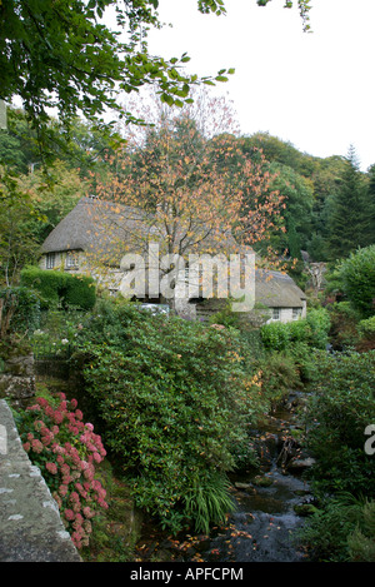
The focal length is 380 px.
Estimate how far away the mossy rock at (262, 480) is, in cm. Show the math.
Edge pixels: (253, 480), (273, 482)
Actual span: about 36.7 cm
Apparent span = sqrt((273 - 253)^2 + (482 - 480)^2) = 20 px
Distance = focal length * actual span / apparent span = 380 * 36.7 / 20 = 697.3 cm
